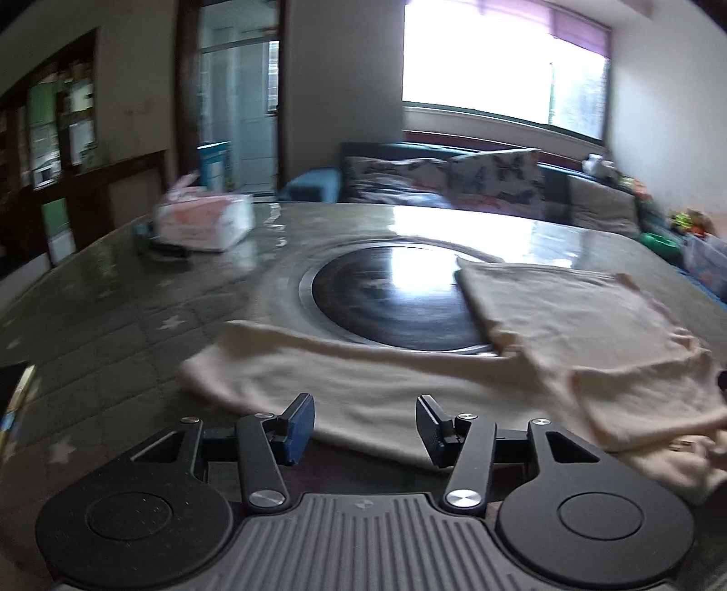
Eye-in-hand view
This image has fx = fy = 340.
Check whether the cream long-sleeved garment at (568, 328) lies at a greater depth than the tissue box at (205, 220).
No.
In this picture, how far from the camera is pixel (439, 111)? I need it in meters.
2.310 m.
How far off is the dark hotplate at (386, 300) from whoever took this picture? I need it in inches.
12.8 in.
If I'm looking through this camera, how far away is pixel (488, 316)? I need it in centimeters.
29.0 cm.
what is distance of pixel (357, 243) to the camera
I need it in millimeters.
448 mm.
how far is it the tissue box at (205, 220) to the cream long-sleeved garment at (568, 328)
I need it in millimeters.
445 mm.
